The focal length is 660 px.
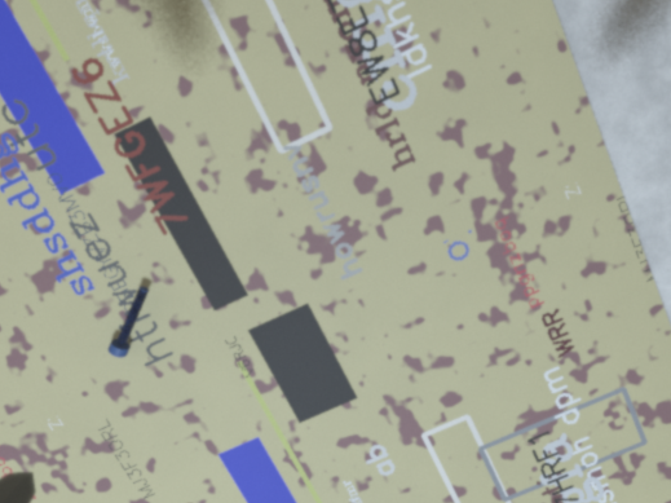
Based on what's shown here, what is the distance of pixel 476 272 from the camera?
19.4 cm

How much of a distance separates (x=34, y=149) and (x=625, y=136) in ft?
0.540

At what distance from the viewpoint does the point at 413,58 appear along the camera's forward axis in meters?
0.177

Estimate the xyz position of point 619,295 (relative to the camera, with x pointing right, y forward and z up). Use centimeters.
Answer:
(8.5, 19.5, -1.3)

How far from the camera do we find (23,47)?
178 mm

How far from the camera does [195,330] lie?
201 millimetres

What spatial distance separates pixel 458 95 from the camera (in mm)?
179

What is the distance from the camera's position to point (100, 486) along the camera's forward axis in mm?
216

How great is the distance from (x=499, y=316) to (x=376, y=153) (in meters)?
0.062

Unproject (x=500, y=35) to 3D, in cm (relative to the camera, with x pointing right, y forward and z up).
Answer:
(4.4, 17.5, 5.8)

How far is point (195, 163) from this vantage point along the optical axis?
0.611 ft

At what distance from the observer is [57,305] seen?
0.199 metres

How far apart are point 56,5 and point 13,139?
1.49 inches

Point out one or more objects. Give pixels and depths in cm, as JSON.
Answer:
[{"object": "bolt", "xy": [120, 343], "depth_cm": 19.7}]
